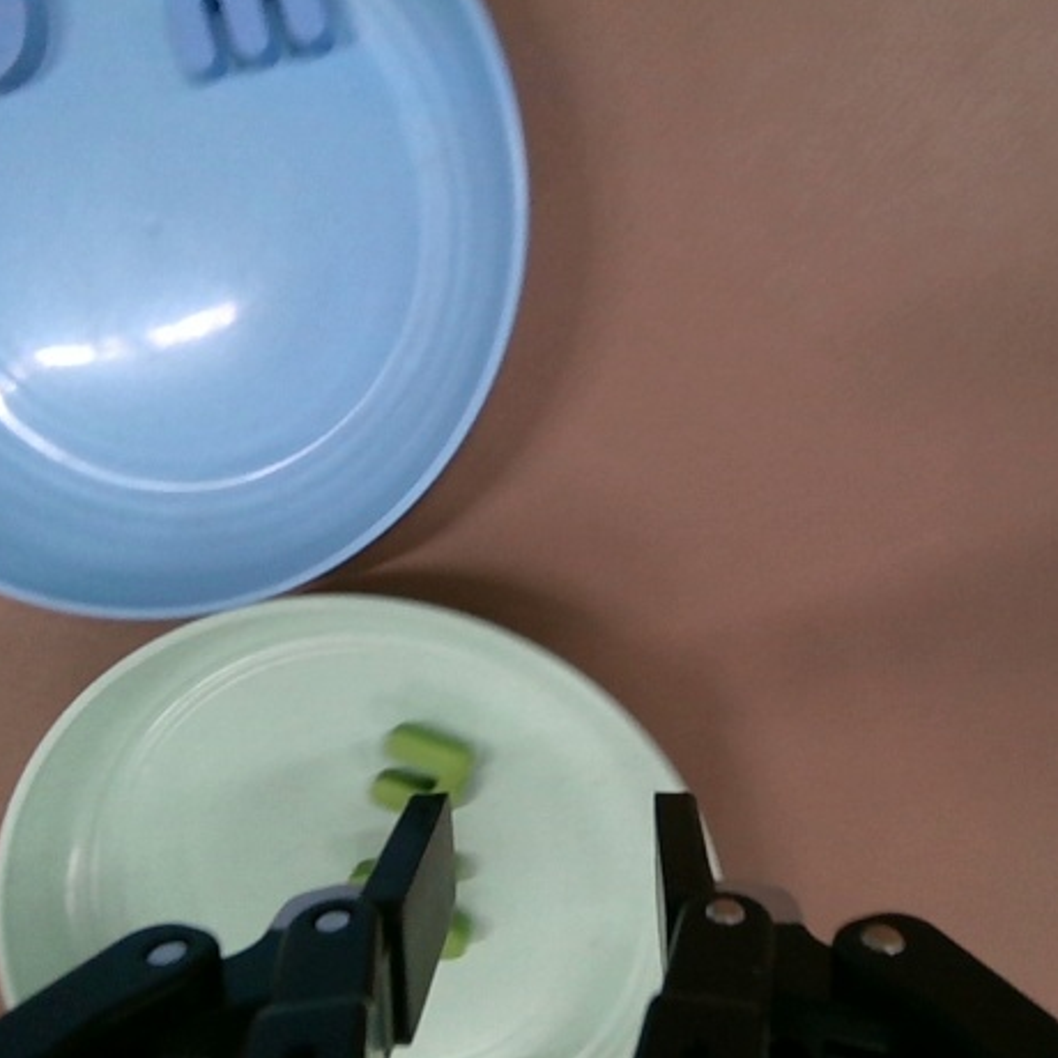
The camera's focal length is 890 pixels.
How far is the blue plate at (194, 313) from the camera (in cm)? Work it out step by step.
Physical span ≈ 13.6 cm
Edge pixels: (197, 77), (197, 612)
Apparent span = 612 - 77 = 535 px
Distance = focal length × physical span / apparent span = 890 × 13.6 / 535 = 22.6 cm
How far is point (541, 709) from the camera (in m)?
0.246
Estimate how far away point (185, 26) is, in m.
0.219
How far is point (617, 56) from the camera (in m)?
0.224
